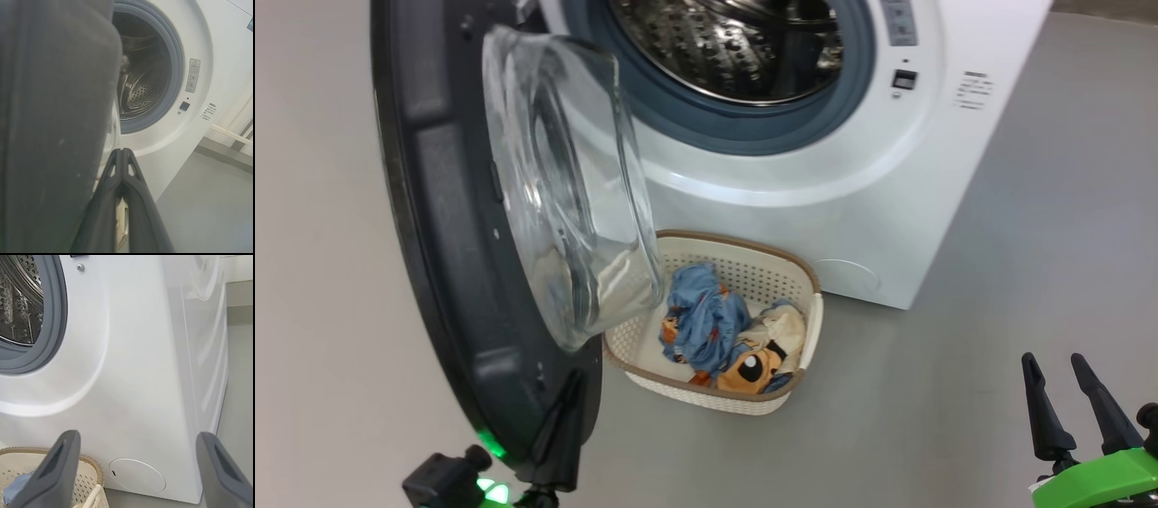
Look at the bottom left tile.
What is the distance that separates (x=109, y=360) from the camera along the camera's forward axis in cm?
37.4

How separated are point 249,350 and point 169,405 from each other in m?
0.62

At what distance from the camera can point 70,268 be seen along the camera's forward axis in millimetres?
337

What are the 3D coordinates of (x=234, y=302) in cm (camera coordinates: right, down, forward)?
(36.9, -27.0, 102.4)

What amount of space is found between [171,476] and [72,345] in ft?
0.86

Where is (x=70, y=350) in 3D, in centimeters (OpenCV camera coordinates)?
(-7.7, -4.2, 41.4)

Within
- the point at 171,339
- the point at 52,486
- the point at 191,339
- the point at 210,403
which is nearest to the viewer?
the point at 52,486

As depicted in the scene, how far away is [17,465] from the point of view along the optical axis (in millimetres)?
589

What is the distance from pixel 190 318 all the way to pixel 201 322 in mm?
72

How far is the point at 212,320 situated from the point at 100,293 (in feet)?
0.87

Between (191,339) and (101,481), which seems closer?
(191,339)

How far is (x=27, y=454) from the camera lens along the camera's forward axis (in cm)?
57.1

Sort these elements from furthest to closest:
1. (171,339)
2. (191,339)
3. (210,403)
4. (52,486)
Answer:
(210,403)
(191,339)
(171,339)
(52,486)

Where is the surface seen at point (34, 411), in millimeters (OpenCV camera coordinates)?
(-159, 52, 513)

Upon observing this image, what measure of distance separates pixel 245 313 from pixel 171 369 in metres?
0.79

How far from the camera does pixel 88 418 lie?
461 mm

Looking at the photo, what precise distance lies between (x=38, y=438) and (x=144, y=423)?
23.5 cm

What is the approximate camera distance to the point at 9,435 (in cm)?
58.5

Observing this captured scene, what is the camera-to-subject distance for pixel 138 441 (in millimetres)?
456

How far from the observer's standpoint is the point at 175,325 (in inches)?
12.97

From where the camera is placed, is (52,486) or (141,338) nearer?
(52,486)

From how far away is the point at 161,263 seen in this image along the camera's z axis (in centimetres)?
28.5
